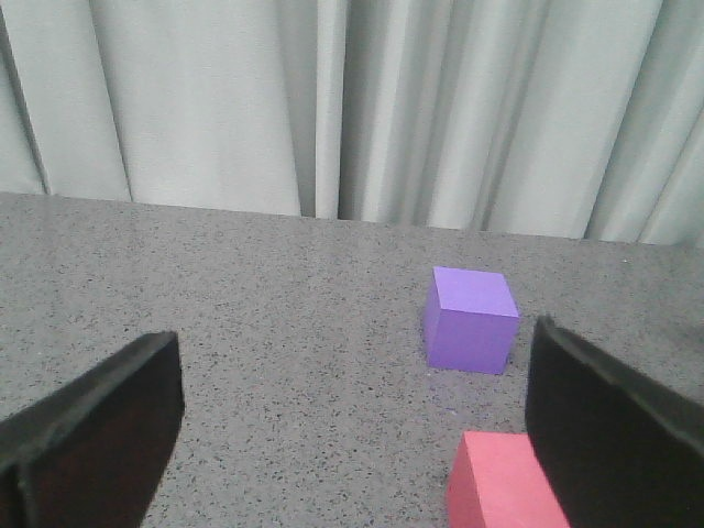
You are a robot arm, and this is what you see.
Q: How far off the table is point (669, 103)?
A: Its height is 173mm.
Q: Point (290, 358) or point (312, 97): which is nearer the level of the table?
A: It's point (290, 358).
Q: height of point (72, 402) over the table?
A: Its height is 246mm.
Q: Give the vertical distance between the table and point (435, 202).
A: It's 25mm up.
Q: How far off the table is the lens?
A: It's 303mm up.
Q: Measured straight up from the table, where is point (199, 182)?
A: Its height is 30mm.
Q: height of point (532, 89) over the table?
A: Its height is 164mm.
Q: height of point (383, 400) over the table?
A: Its height is 0mm.
